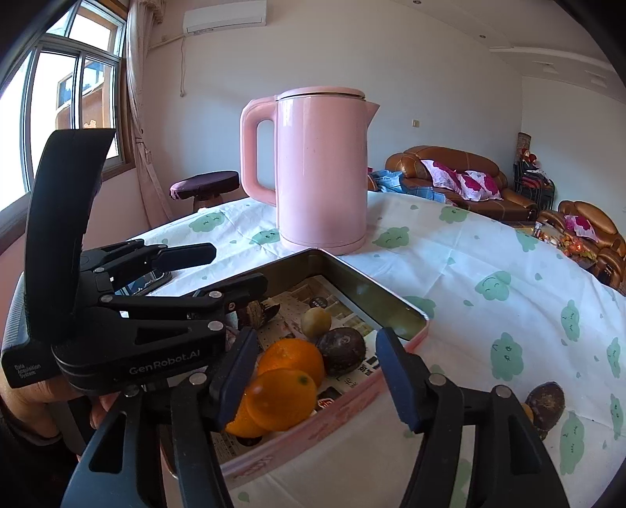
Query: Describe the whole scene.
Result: A table with a white cloth patterned in green stands in a bright living room, with a pink kettle and an open tin of fruit on it. A black gripper reaches in from the front, and a hand is visible at the left. Behind the table are brown sofas with pink and white cushions, a window with a curtain, and an air conditioner high on the wall.
Query: Give me the range from the camera to the tin near <407, 312>. (in centimetres) Reply in plain English.
Result: The distance from the camera to the tin near <407, 312> comes out to 18.1 cm.
Query: what is distance of the surface at <249, 264> to the camera
(in centimetres) Reply in plain English.
Result: The range from the camera to the surface at <249, 264> is 31.3 cm.
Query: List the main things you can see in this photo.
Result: There is a pink kettle, a rectangular tin with oranges and other round items in it, a patterned tablecloth, a black gripper, brown sofas with pink cushions, a stool, a window and a wall-mounted air conditioner.
Query: Would you say the surface at <470, 362> or the surface at <159, 293> is farther from the camera? Reply in plain English.
Result: Seen from the camera, of the surface at <470, 362> and the surface at <159, 293> the further one is the surface at <159, 293>.
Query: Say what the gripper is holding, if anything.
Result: The gripper isn't holding anything; its jaws are open.
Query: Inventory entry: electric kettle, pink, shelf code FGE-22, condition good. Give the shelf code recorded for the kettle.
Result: The shelf code recorded for the kettle is FGE-22.
